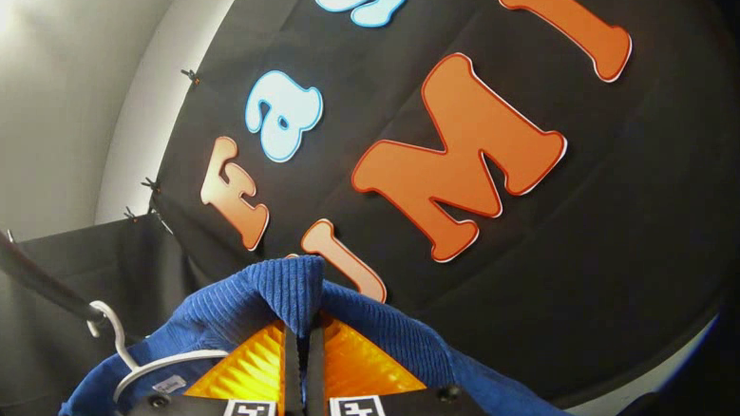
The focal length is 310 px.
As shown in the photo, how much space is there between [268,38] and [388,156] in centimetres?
50.5

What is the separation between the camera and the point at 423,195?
2.074ft

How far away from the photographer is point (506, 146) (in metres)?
0.550

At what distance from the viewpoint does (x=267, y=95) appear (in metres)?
0.710

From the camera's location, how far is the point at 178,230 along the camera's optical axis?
89.9cm

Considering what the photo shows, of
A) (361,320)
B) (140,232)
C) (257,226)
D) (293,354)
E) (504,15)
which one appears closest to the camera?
(293,354)

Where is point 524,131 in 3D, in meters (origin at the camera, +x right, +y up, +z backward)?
(0.312, 0.156, -0.528)

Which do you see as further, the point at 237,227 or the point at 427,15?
the point at 237,227

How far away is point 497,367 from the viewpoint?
0.708 metres

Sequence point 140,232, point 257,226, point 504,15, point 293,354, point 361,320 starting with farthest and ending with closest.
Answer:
point 140,232 > point 257,226 > point 504,15 > point 361,320 > point 293,354

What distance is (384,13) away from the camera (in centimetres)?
54.3

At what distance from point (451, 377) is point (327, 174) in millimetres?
605

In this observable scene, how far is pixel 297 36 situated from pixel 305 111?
9.20 inches

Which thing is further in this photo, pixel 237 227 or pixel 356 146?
pixel 237 227

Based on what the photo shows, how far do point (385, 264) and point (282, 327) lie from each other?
596 millimetres

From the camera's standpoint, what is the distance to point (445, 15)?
19.61 inches

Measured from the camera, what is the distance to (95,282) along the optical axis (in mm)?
645

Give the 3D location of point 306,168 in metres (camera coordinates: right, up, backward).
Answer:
(-0.151, 0.107, -0.712)

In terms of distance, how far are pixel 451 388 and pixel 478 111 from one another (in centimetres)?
57.4

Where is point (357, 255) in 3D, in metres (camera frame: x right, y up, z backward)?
(-0.026, -0.130, -0.723)

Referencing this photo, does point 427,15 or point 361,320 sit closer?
point 361,320

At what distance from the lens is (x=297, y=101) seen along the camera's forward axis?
2.233ft

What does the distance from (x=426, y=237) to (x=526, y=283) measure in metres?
0.277
